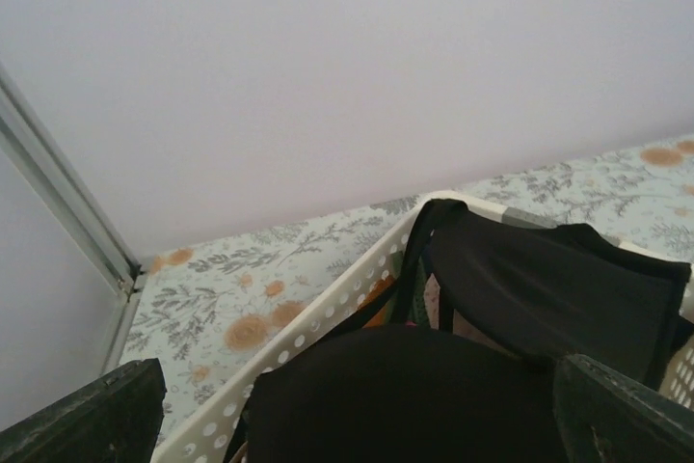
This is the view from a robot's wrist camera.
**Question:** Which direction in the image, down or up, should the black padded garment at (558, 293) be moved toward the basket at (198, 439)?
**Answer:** Down.

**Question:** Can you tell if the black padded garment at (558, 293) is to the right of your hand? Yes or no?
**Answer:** Yes.

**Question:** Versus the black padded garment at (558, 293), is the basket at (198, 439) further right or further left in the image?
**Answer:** Left.

